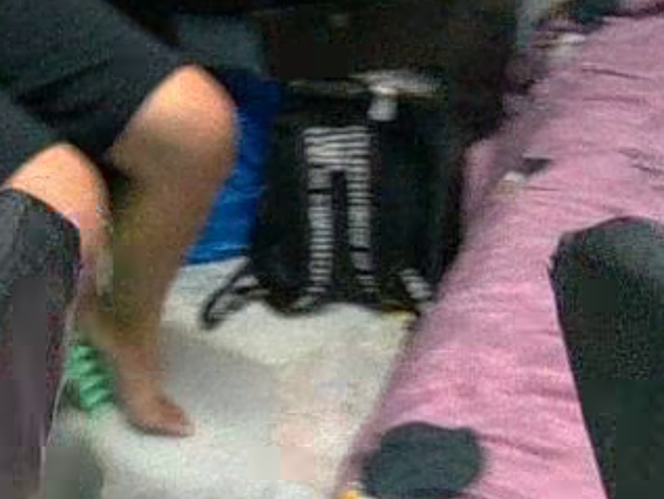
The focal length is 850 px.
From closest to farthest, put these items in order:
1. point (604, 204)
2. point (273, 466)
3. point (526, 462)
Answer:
point (526, 462)
point (604, 204)
point (273, 466)

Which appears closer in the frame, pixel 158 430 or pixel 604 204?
pixel 604 204

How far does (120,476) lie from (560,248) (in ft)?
3.628

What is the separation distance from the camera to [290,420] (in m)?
1.217

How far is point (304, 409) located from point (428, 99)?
0.475 m

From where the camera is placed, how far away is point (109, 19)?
86.0 cm

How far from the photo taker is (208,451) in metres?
1.166

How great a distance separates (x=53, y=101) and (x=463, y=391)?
491 mm

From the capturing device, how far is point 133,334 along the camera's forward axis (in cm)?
109.1

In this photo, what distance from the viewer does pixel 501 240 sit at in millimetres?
863

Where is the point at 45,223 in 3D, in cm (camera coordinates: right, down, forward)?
(-3.1, -0.3, 8.8)

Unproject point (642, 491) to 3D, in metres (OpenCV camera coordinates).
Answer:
(0.030, 0.024, 0.088)

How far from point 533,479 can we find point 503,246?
30.5cm

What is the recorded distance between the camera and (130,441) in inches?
46.27

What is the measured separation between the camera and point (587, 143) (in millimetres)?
989

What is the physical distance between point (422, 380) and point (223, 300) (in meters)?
0.751

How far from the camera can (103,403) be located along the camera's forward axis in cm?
119.9

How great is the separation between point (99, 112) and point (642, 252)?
812 millimetres

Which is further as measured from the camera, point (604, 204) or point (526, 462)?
point (604, 204)

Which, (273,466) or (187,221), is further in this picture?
(273,466)

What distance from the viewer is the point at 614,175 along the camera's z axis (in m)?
0.934

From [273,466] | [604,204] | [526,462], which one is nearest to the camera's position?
[526,462]

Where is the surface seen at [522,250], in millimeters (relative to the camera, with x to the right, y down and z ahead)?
(182, 0, 840)
